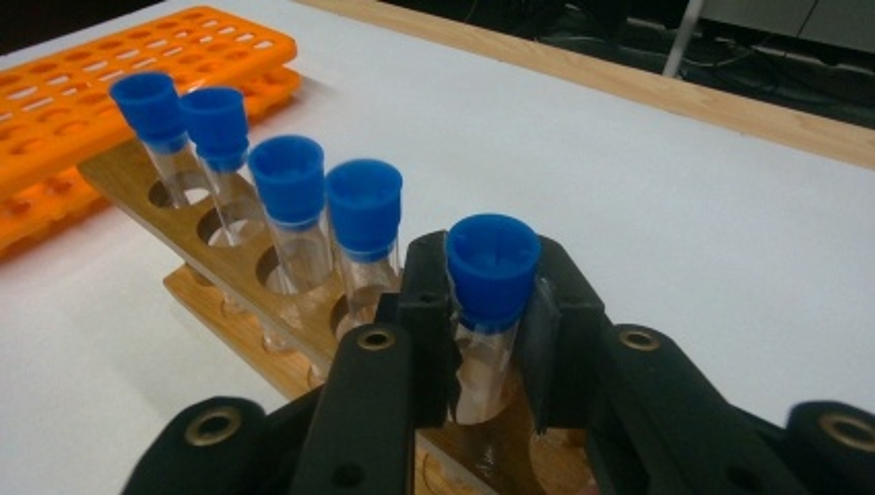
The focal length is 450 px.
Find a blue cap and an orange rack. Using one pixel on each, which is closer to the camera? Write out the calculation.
Blue cap: at (362, 184), depth ~ 8.0 cm
Orange rack: at (201, 46), depth ~ 32.2 cm
Depths: 8.0 < 32.2
Closer: blue cap
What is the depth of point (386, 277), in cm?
8.9
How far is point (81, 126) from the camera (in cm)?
25.8
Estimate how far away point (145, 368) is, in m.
0.203
